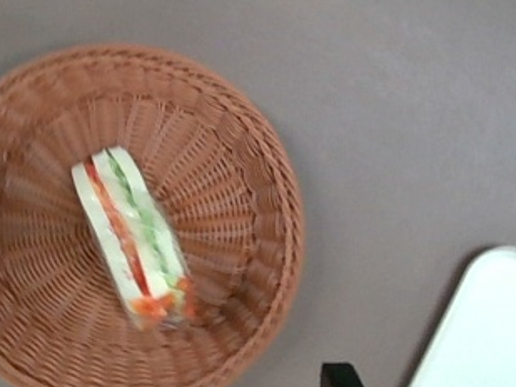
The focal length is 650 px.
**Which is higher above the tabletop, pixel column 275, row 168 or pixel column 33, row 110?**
pixel column 275, row 168

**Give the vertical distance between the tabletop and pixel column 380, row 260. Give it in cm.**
0.0

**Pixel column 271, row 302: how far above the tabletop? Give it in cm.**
5.2

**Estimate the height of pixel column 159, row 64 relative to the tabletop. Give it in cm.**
5.4

